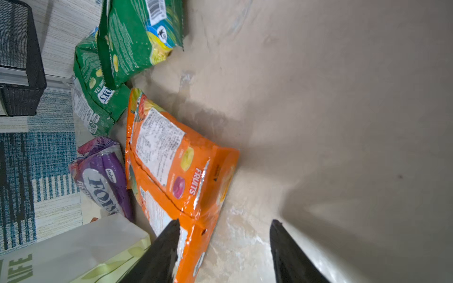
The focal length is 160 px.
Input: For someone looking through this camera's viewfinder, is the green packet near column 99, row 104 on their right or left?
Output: Left
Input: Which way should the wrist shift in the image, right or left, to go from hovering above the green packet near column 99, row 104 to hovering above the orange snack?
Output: Right
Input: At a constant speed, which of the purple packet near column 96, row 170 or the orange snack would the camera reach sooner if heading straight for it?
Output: The orange snack
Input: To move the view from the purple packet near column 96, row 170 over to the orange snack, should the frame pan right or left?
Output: Right
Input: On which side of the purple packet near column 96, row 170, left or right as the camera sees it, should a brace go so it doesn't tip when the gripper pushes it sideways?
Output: Left
